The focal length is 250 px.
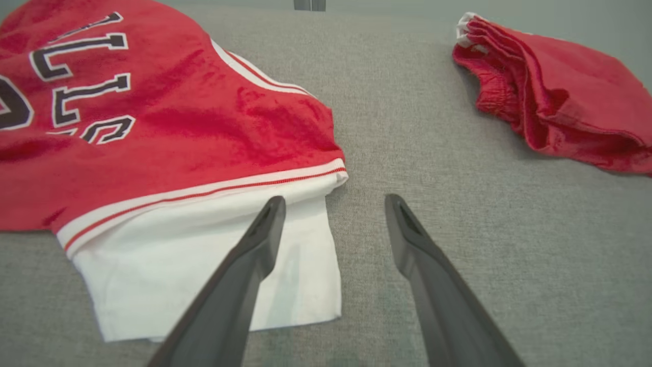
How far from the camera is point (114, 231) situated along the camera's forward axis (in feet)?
0.42

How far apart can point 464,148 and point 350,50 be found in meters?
0.15

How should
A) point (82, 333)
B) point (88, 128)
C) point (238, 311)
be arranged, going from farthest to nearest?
point (88, 128) → point (82, 333) → point (238, 311)

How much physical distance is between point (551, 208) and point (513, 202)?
0.03 metres

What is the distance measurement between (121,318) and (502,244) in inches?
8.39

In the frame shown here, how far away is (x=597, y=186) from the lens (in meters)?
0.18

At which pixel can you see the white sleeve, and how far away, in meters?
(203,264), 0.132 meters

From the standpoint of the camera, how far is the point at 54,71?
163 millimetres

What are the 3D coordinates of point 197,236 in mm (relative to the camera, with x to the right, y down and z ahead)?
(-70, 30, 138)

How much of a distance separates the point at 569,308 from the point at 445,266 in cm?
13.4

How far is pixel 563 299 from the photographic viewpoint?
0.14 metres

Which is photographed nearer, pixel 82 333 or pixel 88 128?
pixel 82 333

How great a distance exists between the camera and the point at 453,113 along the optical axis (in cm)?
20.7

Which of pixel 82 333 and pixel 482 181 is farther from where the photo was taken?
pixel 482 181

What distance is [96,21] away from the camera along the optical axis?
202mm

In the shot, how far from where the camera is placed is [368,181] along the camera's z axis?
168 millimetres

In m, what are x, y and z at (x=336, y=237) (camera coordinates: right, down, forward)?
(0.008, 0.032, 0.148)

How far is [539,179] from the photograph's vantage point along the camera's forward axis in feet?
0.58
